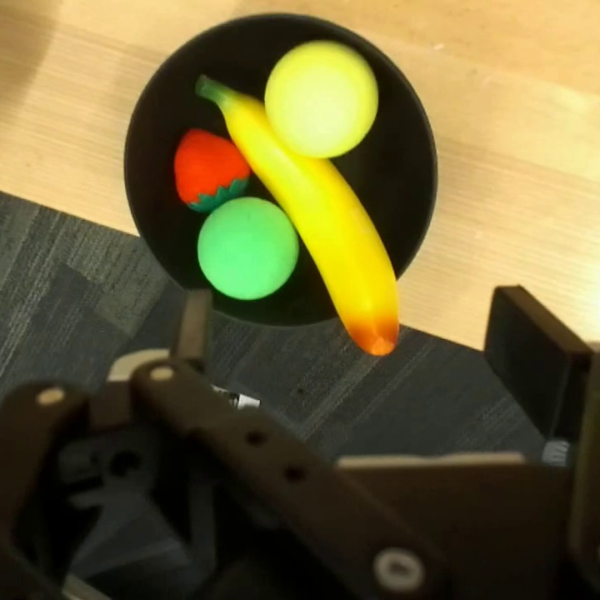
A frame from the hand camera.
Compute the position of the curved yellow banana relative to the camera in centimetres. Axis convention: x right, y down, z forward.
(2.2, -5.6, 32.6)
